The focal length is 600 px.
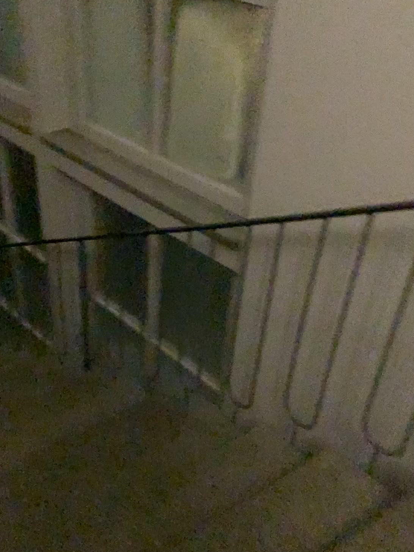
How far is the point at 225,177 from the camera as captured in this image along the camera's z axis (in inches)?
109

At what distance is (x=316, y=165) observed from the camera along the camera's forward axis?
6.98 feet

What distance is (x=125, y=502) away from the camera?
6.54ft

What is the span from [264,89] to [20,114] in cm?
216

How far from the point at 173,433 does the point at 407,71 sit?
5.01 feet

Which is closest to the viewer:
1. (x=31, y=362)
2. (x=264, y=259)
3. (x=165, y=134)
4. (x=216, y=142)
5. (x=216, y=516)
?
(x=216, y=516)

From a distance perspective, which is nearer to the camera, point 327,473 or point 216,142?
point 327,473

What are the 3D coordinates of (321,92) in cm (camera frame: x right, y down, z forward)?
(38, -61, 200)

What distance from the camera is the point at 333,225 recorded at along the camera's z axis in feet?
7.16

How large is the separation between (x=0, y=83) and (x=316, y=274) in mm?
2250

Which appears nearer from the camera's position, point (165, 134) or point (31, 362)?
point (165, 134)

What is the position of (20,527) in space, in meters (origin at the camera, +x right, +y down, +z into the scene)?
(-0.62, 0.84, 1.99)

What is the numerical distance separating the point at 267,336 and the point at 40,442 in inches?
43.1

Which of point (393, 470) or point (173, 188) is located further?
point (173, 188)

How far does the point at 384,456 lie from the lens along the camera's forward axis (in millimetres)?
2300

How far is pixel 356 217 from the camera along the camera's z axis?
2088mm

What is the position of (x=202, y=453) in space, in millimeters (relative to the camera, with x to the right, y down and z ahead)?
(-17, 636, 2164)

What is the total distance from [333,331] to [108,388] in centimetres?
141

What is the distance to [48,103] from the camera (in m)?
3.34

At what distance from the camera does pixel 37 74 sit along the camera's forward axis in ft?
10.8

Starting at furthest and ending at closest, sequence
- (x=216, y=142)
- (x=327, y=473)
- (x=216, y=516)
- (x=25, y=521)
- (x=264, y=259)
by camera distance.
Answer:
(x=216, y=142) → (x=264, y=259) → (x=25, y=521) → (x=327, y=473) → (x=216, y=516)

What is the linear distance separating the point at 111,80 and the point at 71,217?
0.97 meters

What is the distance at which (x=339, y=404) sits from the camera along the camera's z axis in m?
2.49
